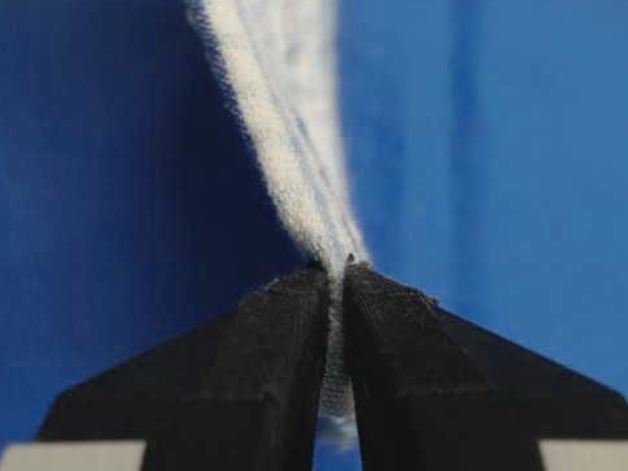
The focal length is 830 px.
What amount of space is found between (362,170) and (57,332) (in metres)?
0.126

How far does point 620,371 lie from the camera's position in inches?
12.28

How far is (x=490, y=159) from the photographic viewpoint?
0.325 meters

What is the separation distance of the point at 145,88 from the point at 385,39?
0.314ft

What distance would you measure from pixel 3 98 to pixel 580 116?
223 mm

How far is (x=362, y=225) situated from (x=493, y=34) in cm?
9.8

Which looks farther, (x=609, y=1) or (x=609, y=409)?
(x=609, y=1)

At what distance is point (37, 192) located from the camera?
0.974 feet

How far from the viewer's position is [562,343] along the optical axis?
0.311 m

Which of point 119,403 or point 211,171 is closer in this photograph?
point 119,403

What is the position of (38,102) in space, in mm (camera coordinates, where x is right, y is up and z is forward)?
(-101, 49, 305)

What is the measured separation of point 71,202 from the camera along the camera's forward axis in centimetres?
29.8

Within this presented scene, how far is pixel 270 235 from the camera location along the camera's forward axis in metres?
0.305

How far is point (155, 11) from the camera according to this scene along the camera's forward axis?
32.1 centimetres

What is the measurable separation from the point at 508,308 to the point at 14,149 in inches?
7.51

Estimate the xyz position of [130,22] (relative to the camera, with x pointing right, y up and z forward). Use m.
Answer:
(-0.070, 0.081, 0.319)

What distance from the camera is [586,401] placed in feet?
0.259

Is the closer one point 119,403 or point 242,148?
point 119,403

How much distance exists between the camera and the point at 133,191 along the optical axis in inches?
11.90

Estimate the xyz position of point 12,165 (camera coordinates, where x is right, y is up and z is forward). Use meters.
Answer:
(-0.109, 0.025, 0.298)
